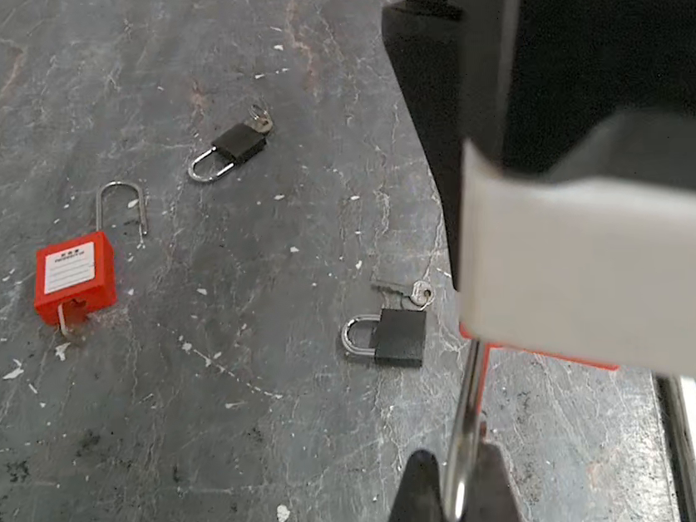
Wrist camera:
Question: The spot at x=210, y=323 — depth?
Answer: 379 mm

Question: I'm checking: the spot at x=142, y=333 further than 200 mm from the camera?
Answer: yes

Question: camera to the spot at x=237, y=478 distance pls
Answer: 322 mm

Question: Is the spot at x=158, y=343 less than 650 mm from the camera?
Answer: yes

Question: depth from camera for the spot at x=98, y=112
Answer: 520 mm

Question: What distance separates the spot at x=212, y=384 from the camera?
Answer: 354 mm

